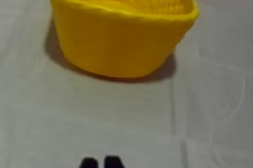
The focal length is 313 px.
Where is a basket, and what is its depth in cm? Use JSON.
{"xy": [119, 30], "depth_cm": 32.5}
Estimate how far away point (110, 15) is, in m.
0.31
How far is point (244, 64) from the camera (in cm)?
50.0
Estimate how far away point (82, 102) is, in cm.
35.7
